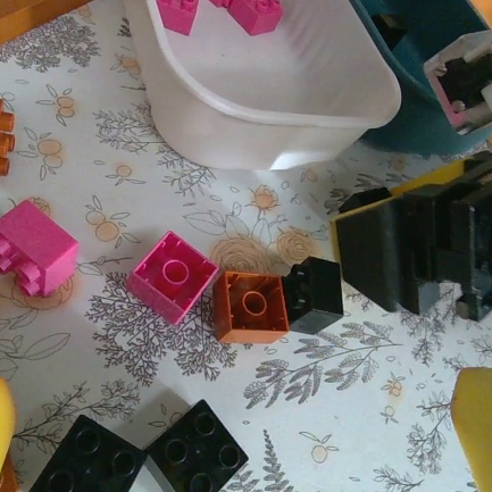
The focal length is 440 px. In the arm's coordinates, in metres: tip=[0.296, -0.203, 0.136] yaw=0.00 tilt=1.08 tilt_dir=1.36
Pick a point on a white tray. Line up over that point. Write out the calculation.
White tray: pixel (310, 74)
Spot straight below the gripper: (139, 456)
Gap right in the picture: about 0.110 m
Gap up in the picture: about 0.282 m
Picture right, in the arm's axes = (cos(yaw), sin(yaw)) = (cos(0.00), sin(0.00)) = (1.000, 0.000)
Picture up, in the arm's axes = (-sin(yaw), cos(yaw)) = (0.000, 1.000)
Move = gap right * picture right + gap up * picture up = 0.110 * (1.000, 0.000) + 0.282 * (0.000, 1.000) = (0.110, 0.282) m
Goal = tip + move = (0.296, -0.203) + (0.110, 0.282) = (0.406, 0.079) m
Length of the move = sqrt(0.110^2 + 0.282^2) = 0.303 m
Lined up before moving (within 0.02 m)? 0.303 >= 0.02, so no
